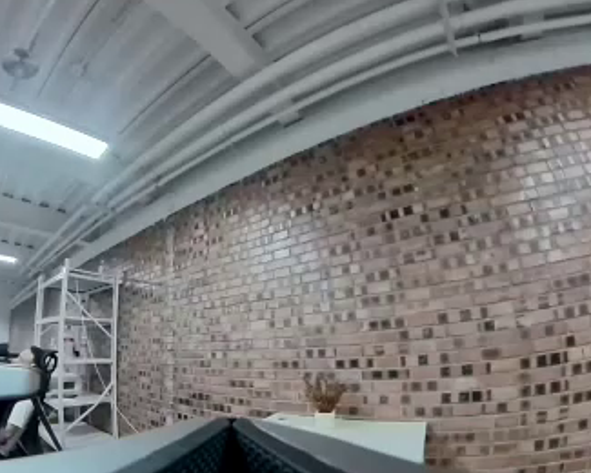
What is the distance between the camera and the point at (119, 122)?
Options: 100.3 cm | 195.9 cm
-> 195.9 cm
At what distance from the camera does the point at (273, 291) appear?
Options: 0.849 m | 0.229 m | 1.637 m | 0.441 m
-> 1.637 m
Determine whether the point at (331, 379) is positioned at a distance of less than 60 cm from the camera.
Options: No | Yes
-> No
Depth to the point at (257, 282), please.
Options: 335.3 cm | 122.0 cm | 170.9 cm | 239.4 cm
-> 170.9 cm
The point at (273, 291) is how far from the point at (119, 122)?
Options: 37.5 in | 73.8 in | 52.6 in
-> 73.8 in
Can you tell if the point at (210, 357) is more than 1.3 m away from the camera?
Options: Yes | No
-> Yes
